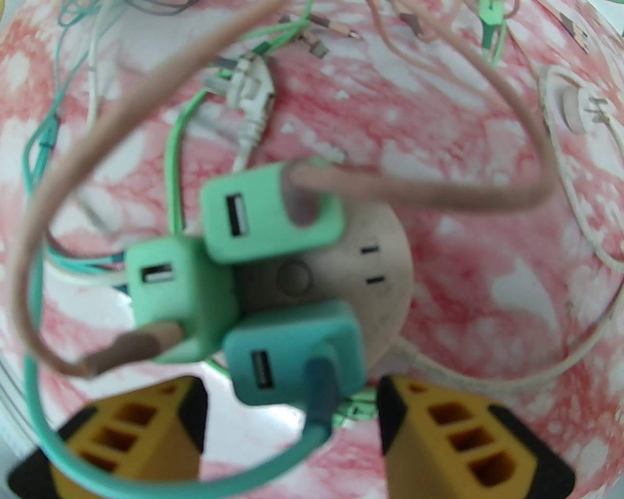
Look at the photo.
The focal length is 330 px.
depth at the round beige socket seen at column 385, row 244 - 13.1 centimetres
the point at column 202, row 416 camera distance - 8.6 centimetres
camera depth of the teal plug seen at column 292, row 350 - 8.7 centimetres
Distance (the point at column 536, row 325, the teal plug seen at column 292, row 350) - 16.0 centimetres
